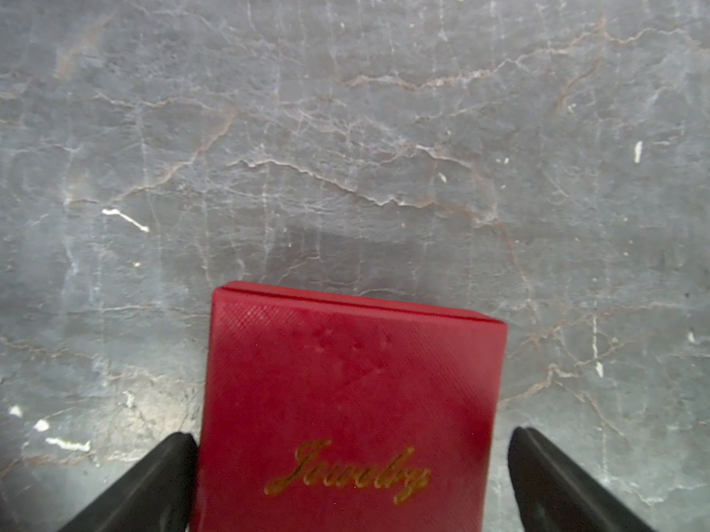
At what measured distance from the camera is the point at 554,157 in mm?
138

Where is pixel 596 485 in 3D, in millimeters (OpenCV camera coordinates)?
(52, 44, 73)

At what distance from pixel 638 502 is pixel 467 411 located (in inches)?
4.93

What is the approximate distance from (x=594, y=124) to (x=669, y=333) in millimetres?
93

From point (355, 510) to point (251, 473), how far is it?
30mm

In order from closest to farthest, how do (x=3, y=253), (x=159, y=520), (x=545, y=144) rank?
(x=159, y=520) → (x=3, y=253) → (x=545, y=144)

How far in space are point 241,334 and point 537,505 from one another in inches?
3.45

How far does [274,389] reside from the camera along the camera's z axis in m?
0.087

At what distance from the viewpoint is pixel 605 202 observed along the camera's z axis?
143 millimetres

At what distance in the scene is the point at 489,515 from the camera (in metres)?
0.141

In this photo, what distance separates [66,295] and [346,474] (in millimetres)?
106

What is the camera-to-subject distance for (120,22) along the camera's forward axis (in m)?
0.111

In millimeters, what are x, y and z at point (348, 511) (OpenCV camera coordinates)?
(-2, 62, 92)

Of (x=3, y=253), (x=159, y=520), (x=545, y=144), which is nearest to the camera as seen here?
(x=159, y=520)

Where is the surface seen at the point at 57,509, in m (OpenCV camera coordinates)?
(-0.101, 0.077, 0.115)

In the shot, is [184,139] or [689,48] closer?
[184,139]

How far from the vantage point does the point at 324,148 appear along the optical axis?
12.3 cm

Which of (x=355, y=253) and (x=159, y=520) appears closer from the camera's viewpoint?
(x=159, y=520)

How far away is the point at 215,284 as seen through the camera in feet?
0.392

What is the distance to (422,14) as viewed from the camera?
0.416ft

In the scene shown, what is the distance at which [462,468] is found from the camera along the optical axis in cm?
9.6

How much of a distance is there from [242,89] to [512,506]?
0.187m

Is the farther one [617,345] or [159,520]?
[617,345]
